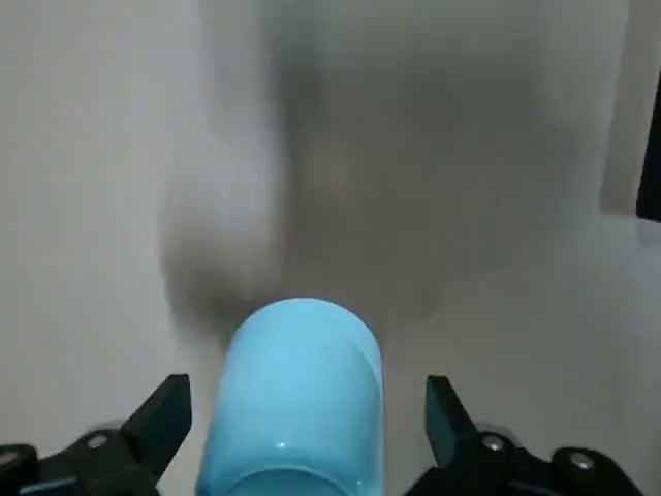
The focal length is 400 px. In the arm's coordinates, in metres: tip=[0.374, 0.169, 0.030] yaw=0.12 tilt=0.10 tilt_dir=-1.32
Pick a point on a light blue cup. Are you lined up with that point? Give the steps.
Light blue cup: at (293, 398)
Spot straight below the gripper: (311, 383)
Gap right in the image ≈ -0.005 m
Gap up in the image ≈ 0.013 m (measured parallel to the ground, though from here the point appears below the landing spot)
Image right, in the arm's axes = (cos(yaw), sin(yaw)) = (cos(0.12), sin(0.12)) = (0.993, 0.120)
Image up, in the arm's axes = (-sin(yaw), cos(yaw)) = (-0.120, 0.993)
Move = gap right × image right + gap up × image up = -0.005 × (0.993, 0.120) + 0.013 × (-0.120, 0.993) = (-0.007, 0.012) m
Target = tip + move = (0.374, 0.169) + (-0.007, 0.012) = (0.367, 0.181) m
Distance to move = √((-0.007)² + 0.012²) = 0.014 m
Lined up (within 0.02 m)? 0.014 < 0.02, so yes
